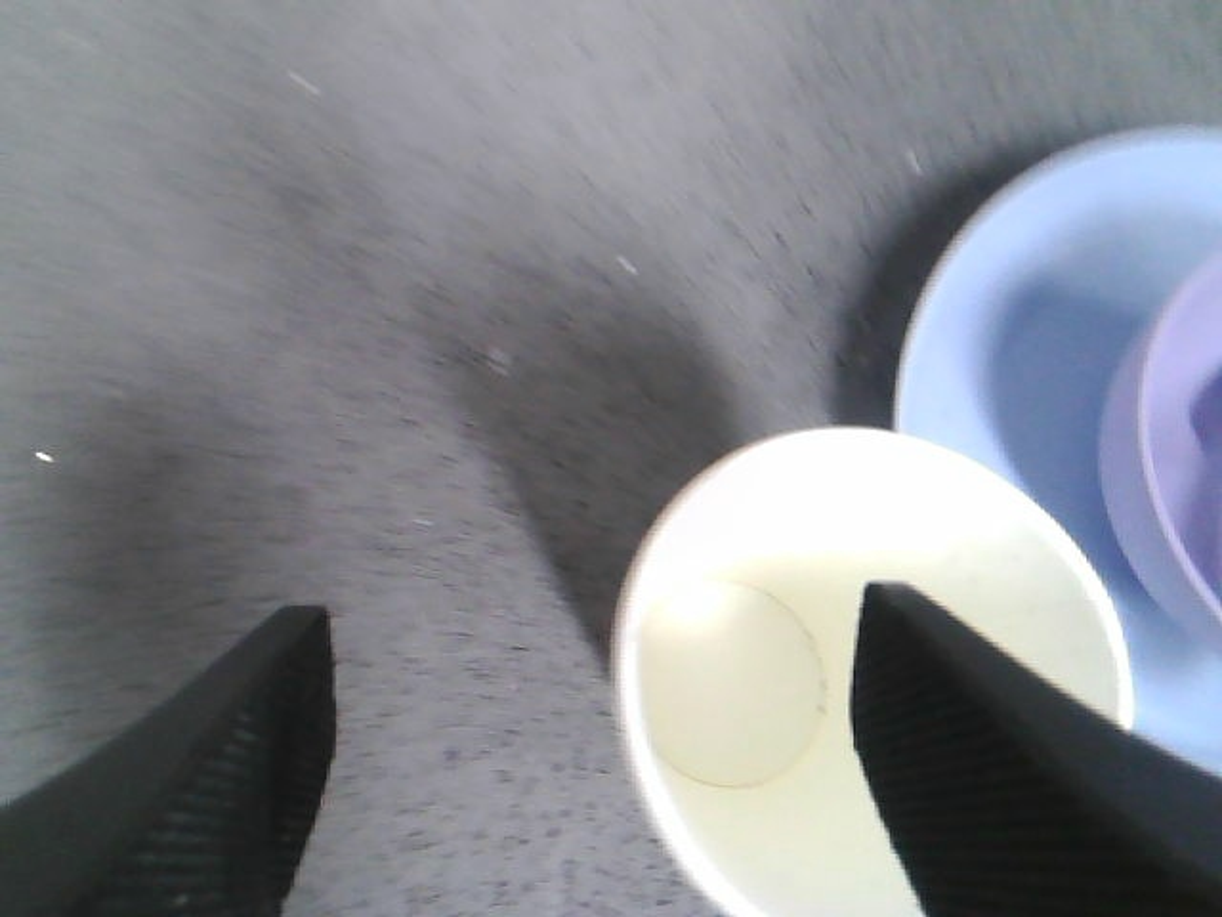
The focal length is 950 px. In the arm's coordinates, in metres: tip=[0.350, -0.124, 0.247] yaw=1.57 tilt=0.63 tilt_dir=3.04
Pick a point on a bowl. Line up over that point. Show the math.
Bowl: at (1156, 501)
Where the gripper would land: (535, 650)
Error right in the picture ≈ 0.162 m
Error up in the picture ≈ 0.039 m
Picture right, in the arm's axes = (cos(yaw), sin(yaw)) = (cos(1.57), sin(1.57)) = (0.001, 1.000)
Picture up, in the arm's axes = (-sin(yaw), cos(yaw)) = (-1.000, 0.001)
Move = error right · picture right + error up · picture up = 0.162 · (0.001, 1.000) + 0.039 · (-1.000, 0.001) = (-0.039, 0.162) m
Goal = tip + move = (0.350, -0.124) + (-0.039, 0.162) = (0.311, 0.038) m
Distance to move = √((-0.039)² + 0.162²) = 0.167 m
Lined up already (within 0.02 m)? 0.167 ≥ 0.02, so no
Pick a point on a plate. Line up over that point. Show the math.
Plate: at (1033, 306)
Where the gripper would land: (535, 650)
Error right in the picture ≈ 0.160 m
Error up in the picture ≈ 0.110 m
Picture right, in the arm's axes = (cos(yaw), sin(yaw)) = (cos(1.57), sin(1.57)) = (0.001, 1.000)
Picture up, in the arm's axes = (-sin(yaw), cos(yaw)) = (-1.000, 0.001)
Move = error right · picture right + error up · picture up = 0.160 · (0.001, 1.000) + 0.110 · (-1.000, 0.001) = (-0.110, 0.160) m
Goal = tip + move = (0.350, -0.124) + (-0.110, 0.160) = (0.240, 0.036) m
Distance to move = √((-0.110)² + 0.160²) = 0.194 m
Lined up already (within 0.02 m)? 0.194 ≥ 0.02, so no
